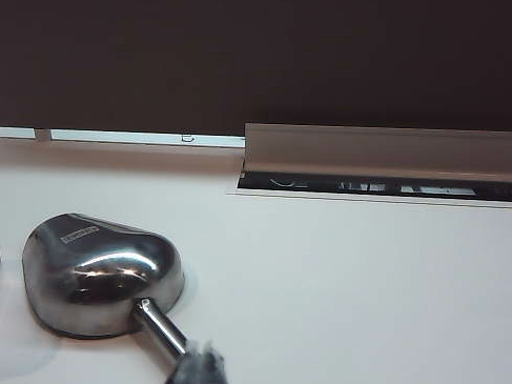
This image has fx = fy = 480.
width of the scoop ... 13cm
